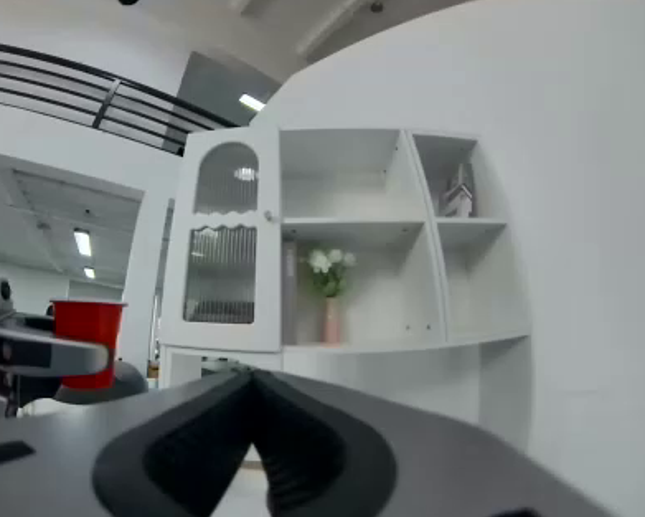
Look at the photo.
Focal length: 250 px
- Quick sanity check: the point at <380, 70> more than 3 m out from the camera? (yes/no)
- No.
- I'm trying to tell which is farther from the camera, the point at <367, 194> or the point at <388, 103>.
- The point at <388, 103>.
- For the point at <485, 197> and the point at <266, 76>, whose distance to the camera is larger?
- The point at <266, 76>.
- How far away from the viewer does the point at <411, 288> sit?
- 0.764 m.
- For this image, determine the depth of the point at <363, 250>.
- 0.878 m.
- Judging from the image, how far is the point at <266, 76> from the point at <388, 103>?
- 2.800 m.
